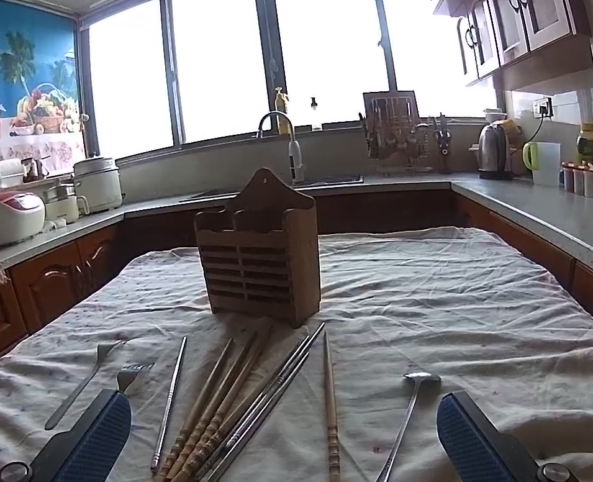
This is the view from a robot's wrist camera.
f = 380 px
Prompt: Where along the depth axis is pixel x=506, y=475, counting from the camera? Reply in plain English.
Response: The range from the camera to pixel x=506, y=475 is 6.4 centimeters.

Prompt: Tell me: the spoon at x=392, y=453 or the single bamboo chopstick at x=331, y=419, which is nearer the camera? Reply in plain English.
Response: For the spoon at x=392, y=453 versus the single bamboo chopstick at x=331, y=419, closer to the camera is the spoon.

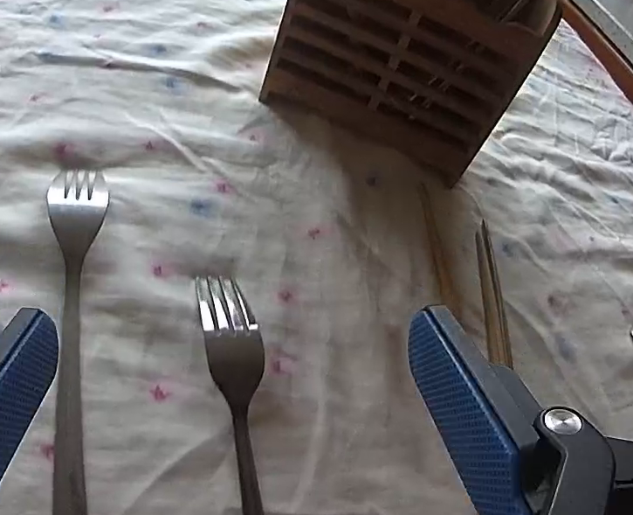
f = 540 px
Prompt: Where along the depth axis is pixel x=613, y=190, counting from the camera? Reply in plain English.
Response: The range from the camera to pixel x=613, y=190 is 43.3 centimeters.

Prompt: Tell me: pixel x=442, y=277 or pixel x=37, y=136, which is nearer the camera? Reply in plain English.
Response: For pixel x=442, y=277 versus pixel x=37, y=136, closer to the camera is pixel x=37, y=136.

